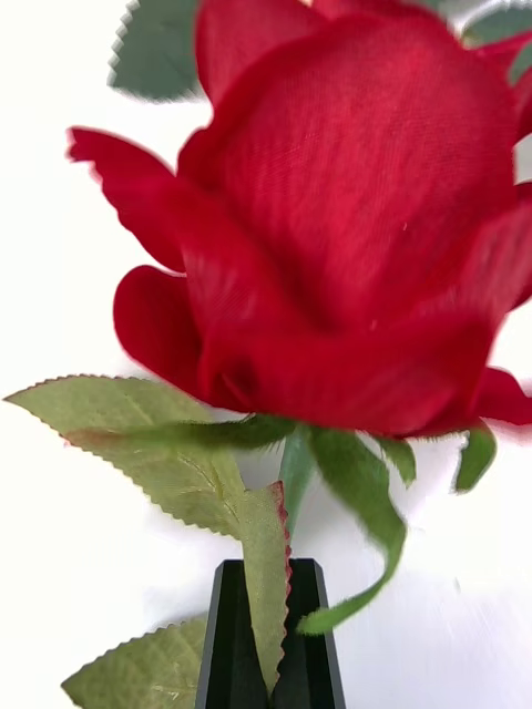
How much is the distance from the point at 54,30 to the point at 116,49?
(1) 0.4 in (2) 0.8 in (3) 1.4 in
2
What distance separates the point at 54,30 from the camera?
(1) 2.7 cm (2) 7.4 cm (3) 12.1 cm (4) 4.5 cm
3
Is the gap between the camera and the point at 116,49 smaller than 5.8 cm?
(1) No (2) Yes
1
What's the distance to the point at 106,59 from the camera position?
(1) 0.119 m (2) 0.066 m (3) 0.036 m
1
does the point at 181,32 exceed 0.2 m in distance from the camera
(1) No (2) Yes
1
